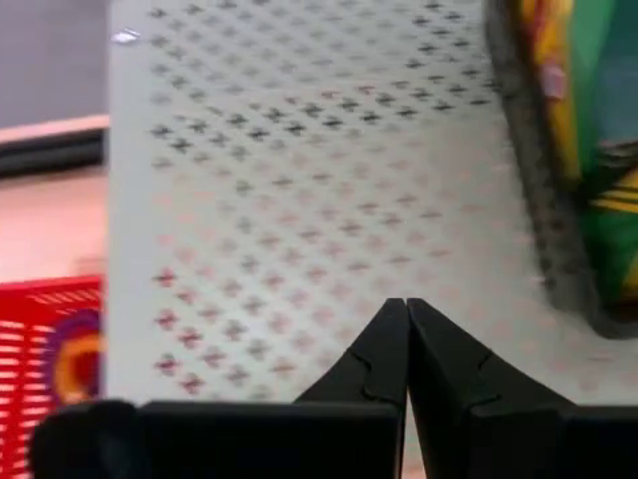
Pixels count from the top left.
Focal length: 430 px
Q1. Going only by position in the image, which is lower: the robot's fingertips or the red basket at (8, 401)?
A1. the red basket at (8, 401)

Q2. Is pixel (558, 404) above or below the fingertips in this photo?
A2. below

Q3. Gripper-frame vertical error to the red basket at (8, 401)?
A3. down: 11.4 centimeters

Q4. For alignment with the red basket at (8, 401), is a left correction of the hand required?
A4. yep

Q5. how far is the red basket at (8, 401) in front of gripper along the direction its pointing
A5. 9.8 centimeters

